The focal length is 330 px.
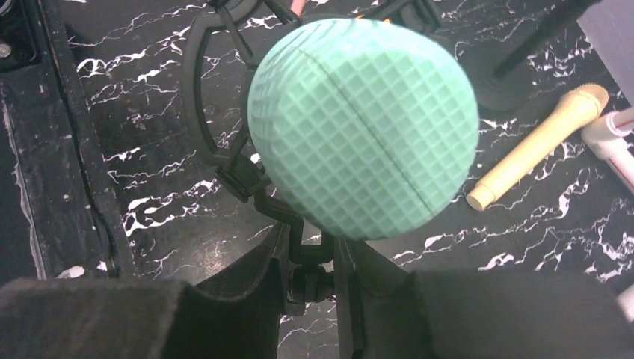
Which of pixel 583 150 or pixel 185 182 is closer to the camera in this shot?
pixel 185 182

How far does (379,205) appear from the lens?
92mm

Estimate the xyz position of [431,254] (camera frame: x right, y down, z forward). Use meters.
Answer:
(0.140, 0.088, 0.399)

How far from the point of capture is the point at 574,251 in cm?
41.2

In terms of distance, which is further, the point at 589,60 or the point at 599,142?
the point at 589,60

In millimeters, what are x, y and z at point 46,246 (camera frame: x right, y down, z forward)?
(-315, 74, 373)

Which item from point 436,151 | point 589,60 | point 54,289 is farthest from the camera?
point 589,60

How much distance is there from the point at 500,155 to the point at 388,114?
42.0 cm

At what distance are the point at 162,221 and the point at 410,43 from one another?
380 mm

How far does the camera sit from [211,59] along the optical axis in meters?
0.436

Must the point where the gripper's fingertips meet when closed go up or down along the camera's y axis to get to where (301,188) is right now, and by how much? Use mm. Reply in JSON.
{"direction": "up", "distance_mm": 18}

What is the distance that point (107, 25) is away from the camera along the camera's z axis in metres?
0.438

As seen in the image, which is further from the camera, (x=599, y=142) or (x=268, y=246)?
(x=599, y=142)

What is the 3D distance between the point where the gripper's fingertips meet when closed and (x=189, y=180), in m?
0.295

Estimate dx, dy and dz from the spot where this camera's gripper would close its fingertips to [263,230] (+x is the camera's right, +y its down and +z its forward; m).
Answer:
(-0.063, 0.039, 0.243)

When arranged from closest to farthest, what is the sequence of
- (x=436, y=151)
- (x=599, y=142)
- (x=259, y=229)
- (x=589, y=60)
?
(x=436, y=151) → (x=259, y=229) → (x=599, y=142) → (x=589, y=60)

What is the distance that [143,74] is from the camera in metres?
0.426

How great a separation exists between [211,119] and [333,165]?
0.369 meters

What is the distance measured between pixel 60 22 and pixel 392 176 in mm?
550

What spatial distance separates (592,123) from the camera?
42.3cm

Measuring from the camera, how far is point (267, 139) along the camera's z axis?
0.279 ft

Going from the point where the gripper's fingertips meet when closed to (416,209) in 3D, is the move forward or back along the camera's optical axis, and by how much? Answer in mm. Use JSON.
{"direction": "back", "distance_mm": 56}

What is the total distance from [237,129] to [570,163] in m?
0.451

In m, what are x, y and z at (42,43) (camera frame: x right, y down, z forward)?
(-0.366, -0.185, 0.426)

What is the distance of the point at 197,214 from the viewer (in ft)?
1.283

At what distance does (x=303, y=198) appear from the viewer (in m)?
0.090

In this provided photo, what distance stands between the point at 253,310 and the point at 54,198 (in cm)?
44.5
